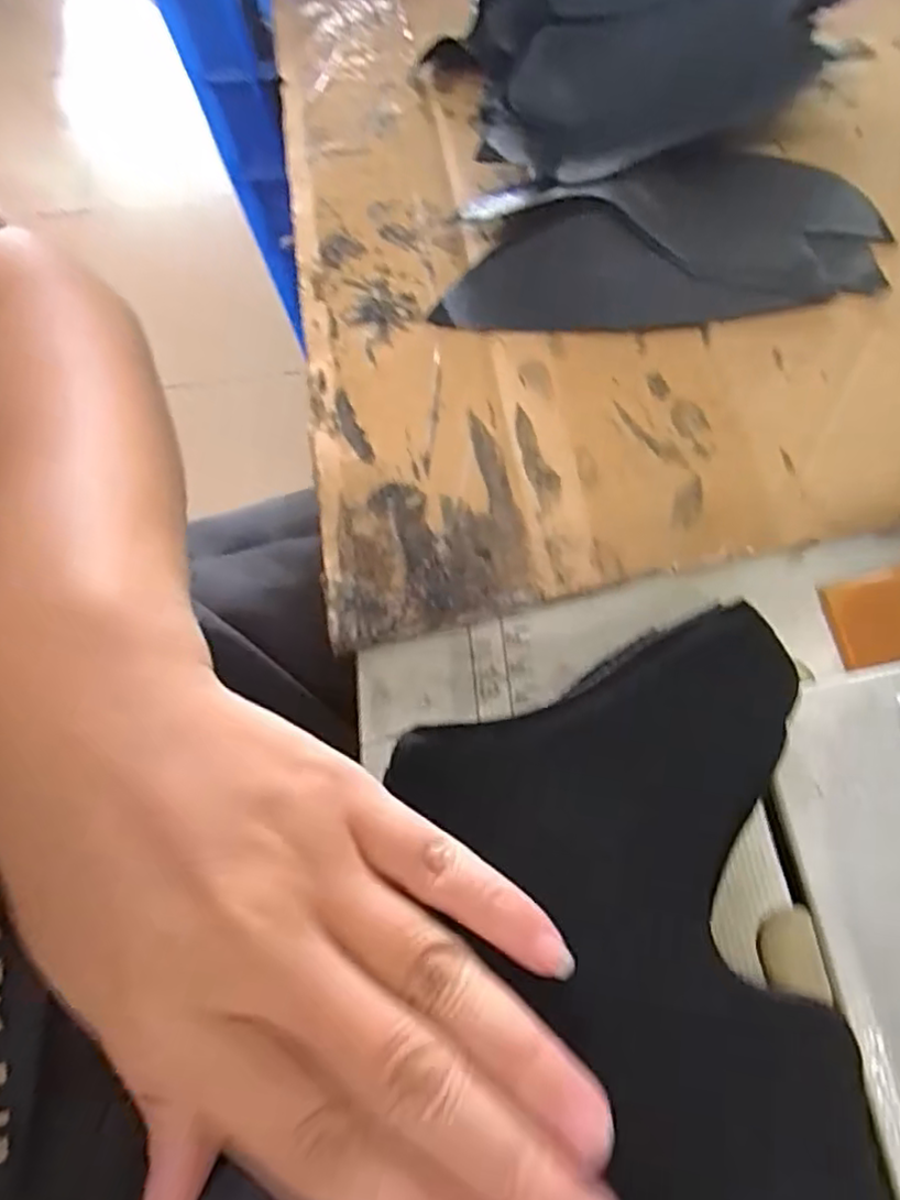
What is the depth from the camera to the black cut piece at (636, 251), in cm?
28.9
